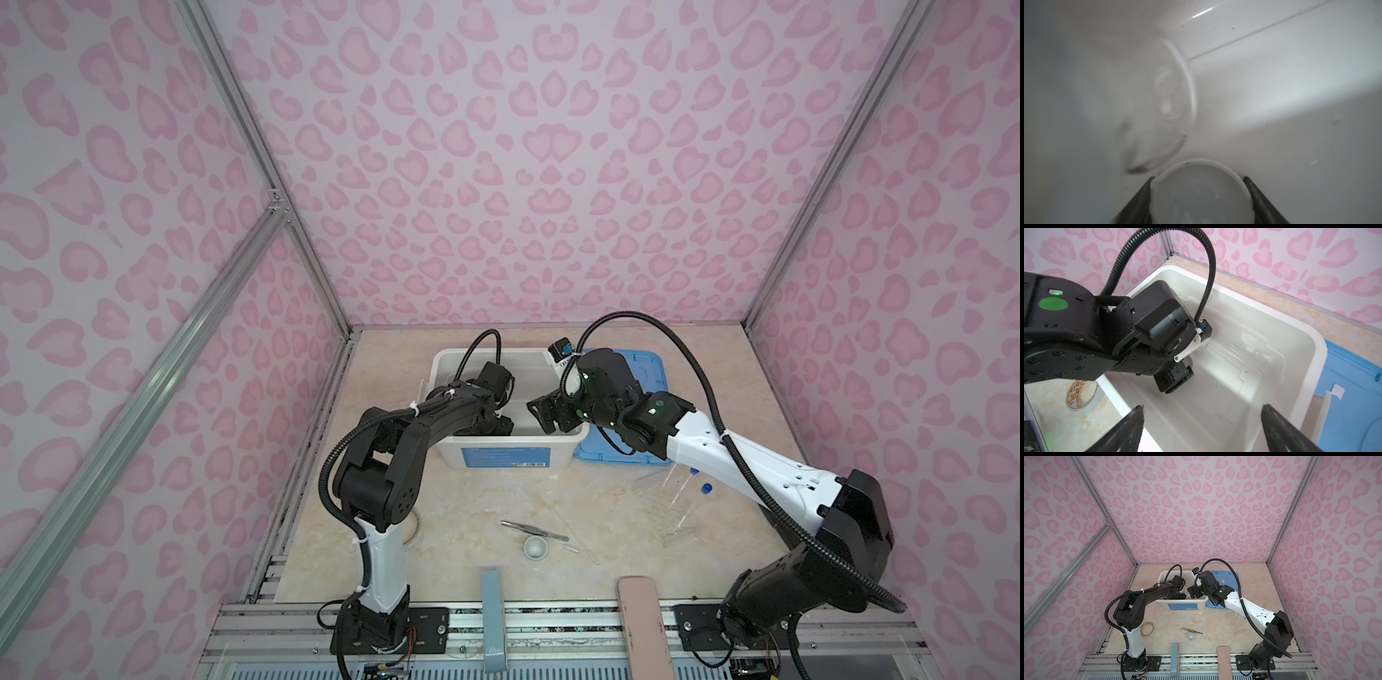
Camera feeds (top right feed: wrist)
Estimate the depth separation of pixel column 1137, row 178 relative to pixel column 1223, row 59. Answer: 22 millimetres.
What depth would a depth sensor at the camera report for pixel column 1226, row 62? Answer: 81 millimetres.
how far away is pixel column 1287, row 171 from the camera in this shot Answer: 91 millimetres.
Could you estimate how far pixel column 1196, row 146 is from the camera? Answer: 94 millimetres.
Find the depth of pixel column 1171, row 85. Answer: 87 millimetres.
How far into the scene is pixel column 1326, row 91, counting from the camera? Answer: 79 millimetres.
